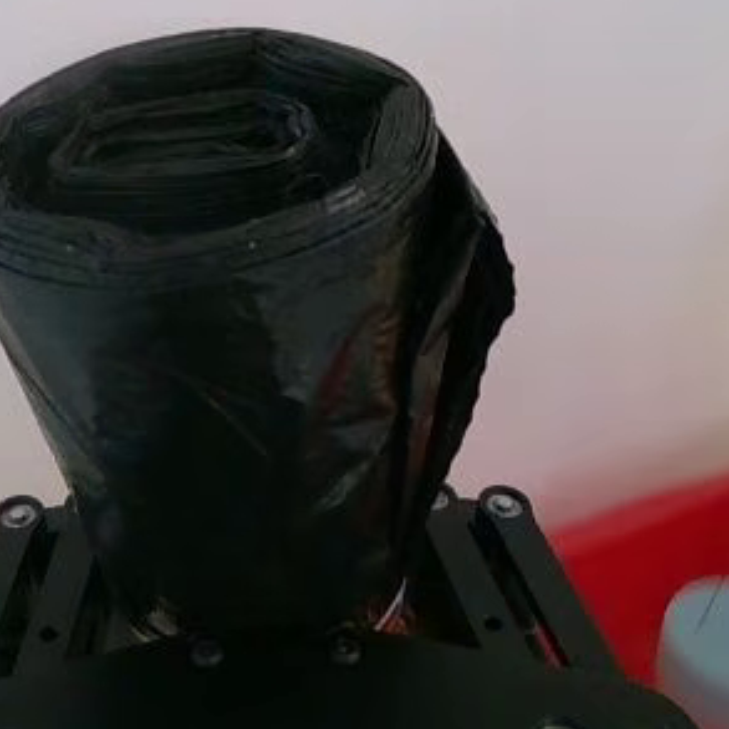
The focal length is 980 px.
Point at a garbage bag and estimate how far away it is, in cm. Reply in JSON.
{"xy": [230, 245], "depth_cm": 7.9}
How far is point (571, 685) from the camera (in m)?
0.112
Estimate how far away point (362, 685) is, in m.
0.113
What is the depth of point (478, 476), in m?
0.412
